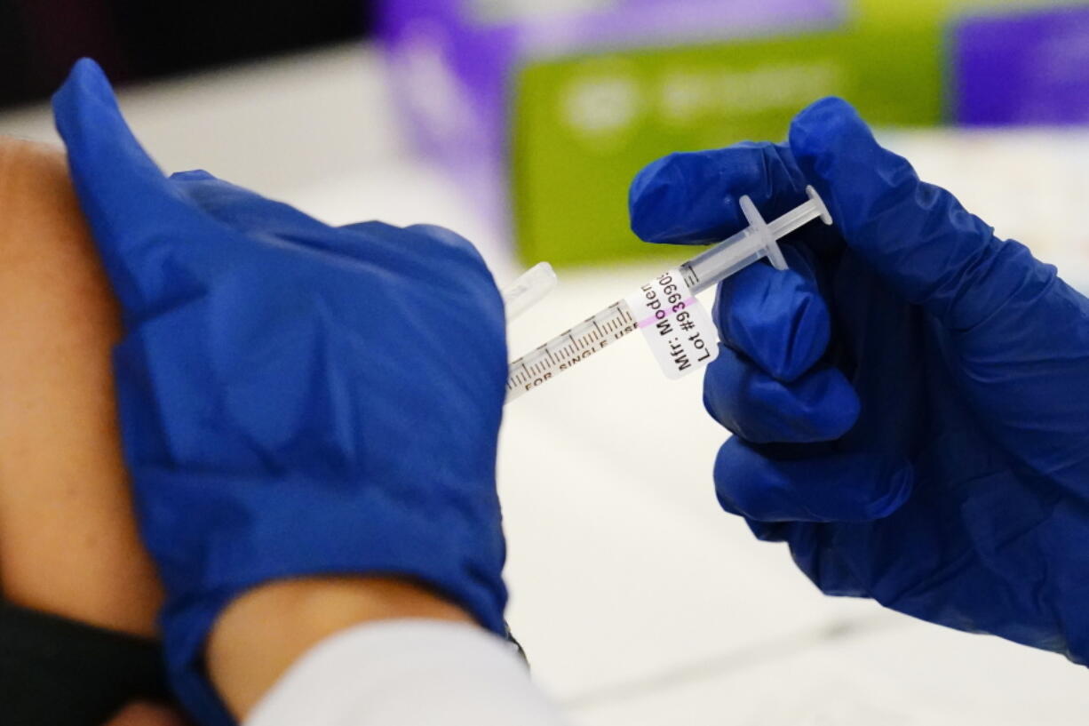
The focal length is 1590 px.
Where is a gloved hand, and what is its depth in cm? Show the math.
Position in the image: (288, 387)
Opposite edges: (75, 71), (500, 633)
Size in pixels = √((500 - 75)² + (633 - 71)²) = 705 px
Real size ≈ 14.6 cm
Distance from the camera = focal length · real size / size in pixels = 1590 · 14.6 / 705 = 32.9 cm
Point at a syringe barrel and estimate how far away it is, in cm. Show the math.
Position in the image: (722, 260)
Opposite edges: (685, 282), (761, 239)
Size in pixels = √((761 - 685)² + (282 - 239)²) = 87 px
Real size ≈ 2.3 cm
Distance from the camera = focal length · real size / size in pixels = 1590 · 2.3 / 87 = 42.0 cm
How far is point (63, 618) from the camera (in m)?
0.33
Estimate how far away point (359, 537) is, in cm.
31.2
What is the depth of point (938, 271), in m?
0.39
